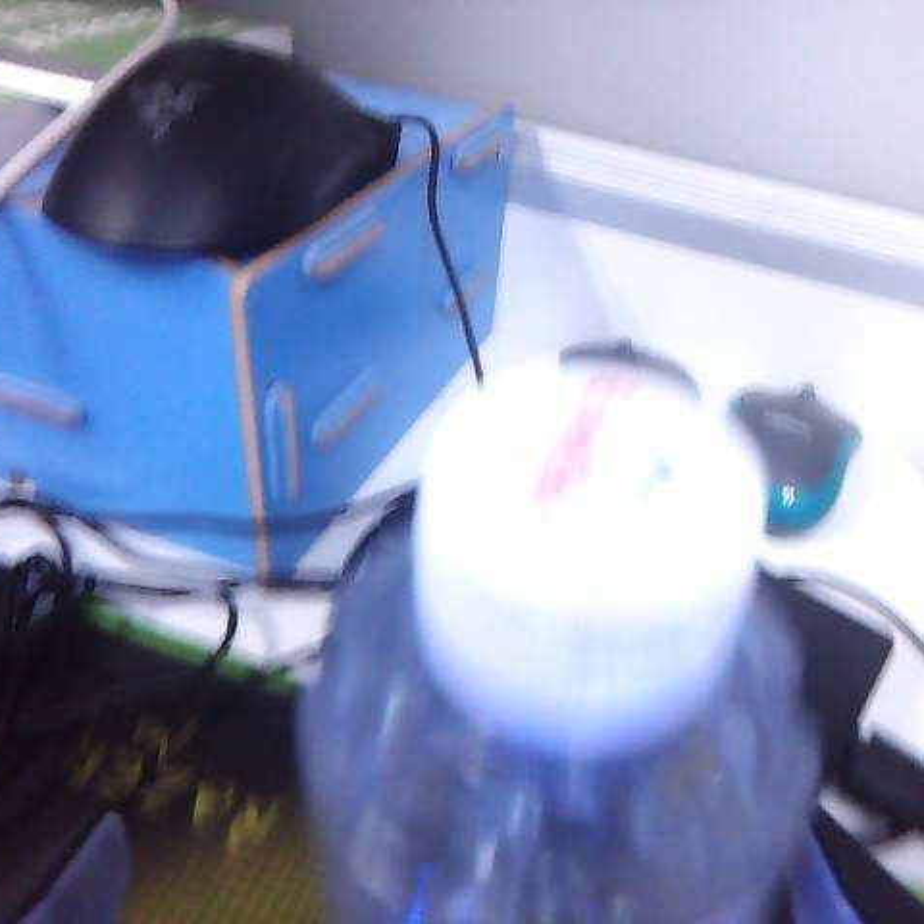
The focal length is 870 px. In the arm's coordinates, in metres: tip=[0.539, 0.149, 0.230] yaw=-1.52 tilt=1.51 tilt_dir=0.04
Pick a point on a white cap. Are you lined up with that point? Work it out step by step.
White cap: at (588, 541)
Going straight down, the gripper lands at: (454, 799)
Error right in the image ≈ 0.009 m
Error up in the image ≈ 0.000 m
Image right, in the arm's axes = (cos(yaw), sin(yaw)) = (cos(-1.52), sin(-1.52)) = (0.051, -0.999)
Image up, in the arm's axes = (-sin(yaw), cos(yaw)) = (0.999, 0.051)
Move = error right × image right + error up × image up = 0.009 × (0.051, -0.999) + 0.000 × (0.999, 0.051) = (0.000, -0.009) m
Target = tip + move = (0.539, 0.149) + (0.000, -0.009) = (0.539, 0.140) m
Distance to move = √(0.000² + (-0.009)²) = 0.009 m
Lined up (within 0.02 m)? 0.009 < 0.02, so yes
